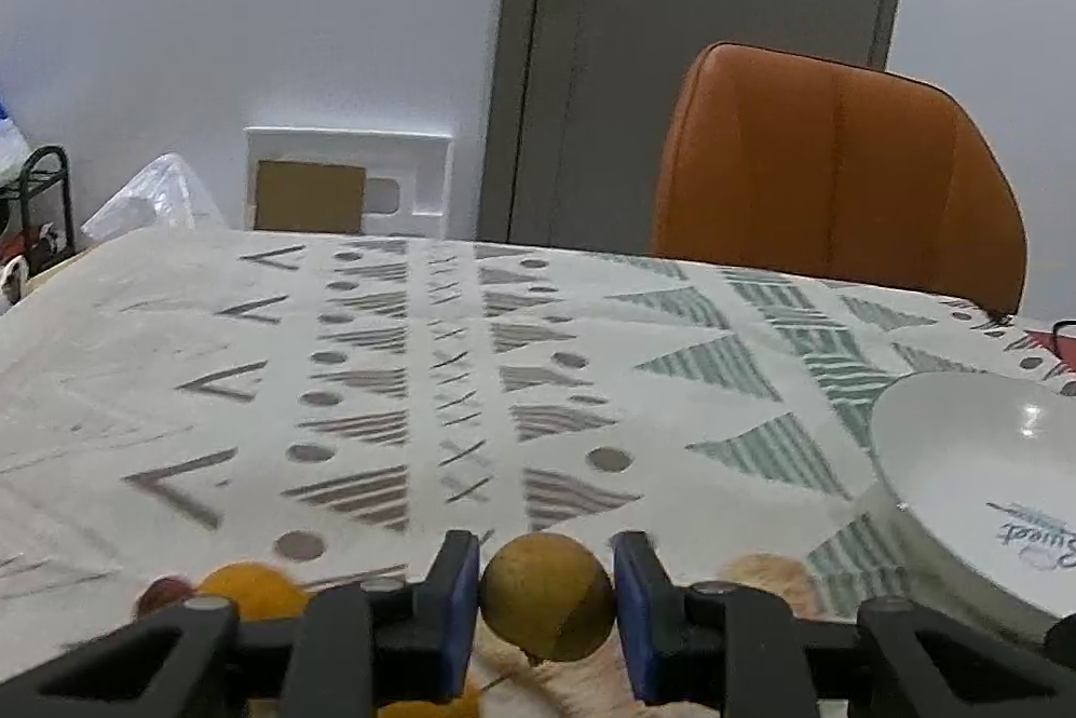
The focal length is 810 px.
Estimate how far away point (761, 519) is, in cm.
32.2
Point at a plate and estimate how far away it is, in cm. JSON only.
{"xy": [1042, 509], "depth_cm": 34.5}
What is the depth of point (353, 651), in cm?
8.5
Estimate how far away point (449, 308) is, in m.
0.47
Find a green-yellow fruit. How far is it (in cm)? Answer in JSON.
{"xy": [544, 586], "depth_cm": 13.1}
